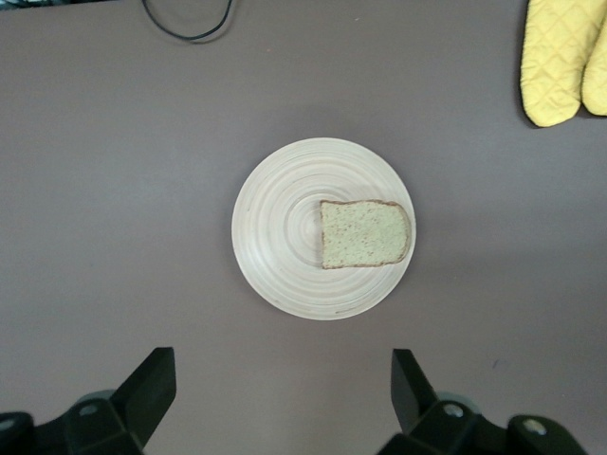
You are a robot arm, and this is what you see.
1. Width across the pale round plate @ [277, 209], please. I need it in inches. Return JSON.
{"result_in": 11.8}
